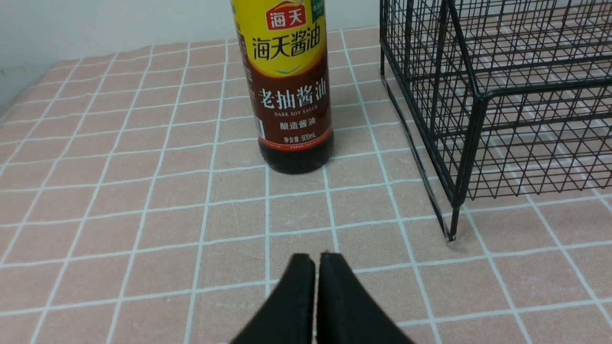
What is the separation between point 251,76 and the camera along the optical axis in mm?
321

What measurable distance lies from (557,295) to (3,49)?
2.279 ft

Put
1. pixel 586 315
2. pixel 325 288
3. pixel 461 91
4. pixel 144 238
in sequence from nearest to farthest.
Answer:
pixel 325 288 < pixel 586 315 < pixel 144 238 < pixel 461 91

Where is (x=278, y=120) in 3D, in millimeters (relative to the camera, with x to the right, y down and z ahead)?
(-24, -45, 340)

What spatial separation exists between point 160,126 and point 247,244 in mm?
206

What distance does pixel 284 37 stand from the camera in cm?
28.7

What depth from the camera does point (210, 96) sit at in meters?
0.502

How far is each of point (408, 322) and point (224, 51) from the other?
457 mm

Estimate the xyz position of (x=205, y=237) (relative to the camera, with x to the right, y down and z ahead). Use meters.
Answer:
(-0.079, 0.046, 0.333)

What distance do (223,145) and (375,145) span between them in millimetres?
148

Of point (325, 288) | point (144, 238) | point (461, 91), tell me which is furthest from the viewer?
point (461, 91)

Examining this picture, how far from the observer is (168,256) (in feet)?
1.054

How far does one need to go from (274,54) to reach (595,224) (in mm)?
260

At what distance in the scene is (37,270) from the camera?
320 millimetres

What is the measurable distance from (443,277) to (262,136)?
0.181 metres

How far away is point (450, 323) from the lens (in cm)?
26.3

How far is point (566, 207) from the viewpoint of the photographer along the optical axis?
329mm

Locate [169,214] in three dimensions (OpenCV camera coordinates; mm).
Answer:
(-113, 31, 355)

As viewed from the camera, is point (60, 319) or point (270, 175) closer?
point (60, 319)

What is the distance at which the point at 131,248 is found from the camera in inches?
12.99

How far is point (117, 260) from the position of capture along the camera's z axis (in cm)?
32.2

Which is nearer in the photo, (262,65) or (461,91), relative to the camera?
(262,65)
